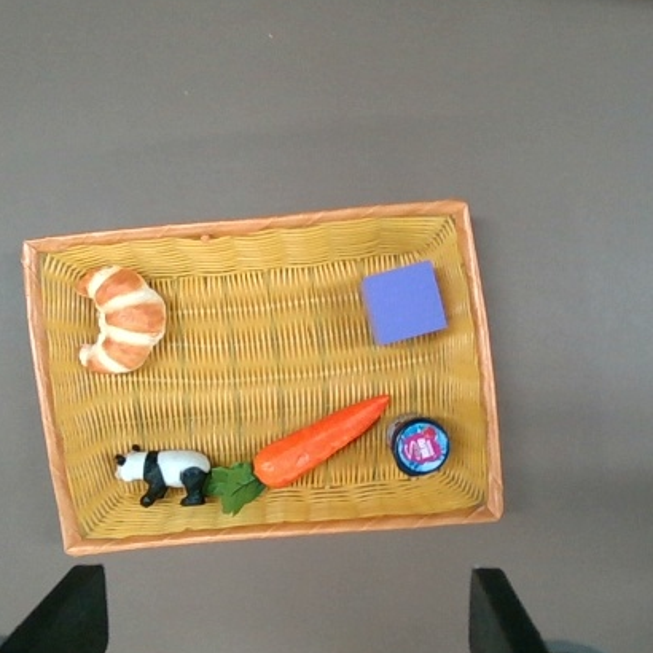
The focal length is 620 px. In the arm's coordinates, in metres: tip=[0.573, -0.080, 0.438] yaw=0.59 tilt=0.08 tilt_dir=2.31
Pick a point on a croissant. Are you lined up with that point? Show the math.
Croissant: pixel (132, 309)
Going straight down, the gripper lands at: (322, 435)
Offset right in the image: about -0.166 m
Offset up in the image: about 0.118 m
Image right, in the arm's axes = (cos(yaw), sin(yaw)) = (cos(0.59), sin(0.59)) = (0.831, 0.556)
Image up, in the arm's axes = (-sin(yaw), cos(yaw)) = (-0.556, 0.831)
Move = offset right * image right + offset up * image up = -0.166 * (0.831, 0.556) + 0.118 * (-0.556, 0.831) = (-0.204, 0.006) m
New position = tip + move = (0.573, -0.080) + (-0.204, 0.006) = (0.369, -0.074) m
Length of the move = sqrt((-0.204)^2 + 0.006^2) = 0.204 m
Lined up (within 0.02 m)? 0.204 >= 0.02, so no
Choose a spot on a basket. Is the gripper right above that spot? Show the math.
Basket: pixel (266, 349)
Going straight down, the gripper lands at: (322, 435)
Offset right in the image: about -0.052 m
Offset up in the image: about 0.082 m
Image right, in the arm's axes = (cos(yaw), sin(yaw)) = (cos(0.59), sin(0.59)) = (0.831, 0.556)
Image up, in the arm's axes = (-sin(yaw), cos(yaw)) = (-0.556, 0.831)
Move = offset right * image right + offset up * image up = -0.052 * (0.831, 0.556) + 0.082 * (-0.556, 0.831) = (-0.089, 0.039) m
New position = tip + move = (0.573, -0.080) + (-0.089, 0.039) = (0.484, -0.041) m
Length of the move = sqrt((-0.089)^2 + 0.039^2) = 0.097 m
Lined up (within 0.02 m)? 0.097 >= 0.02, so no
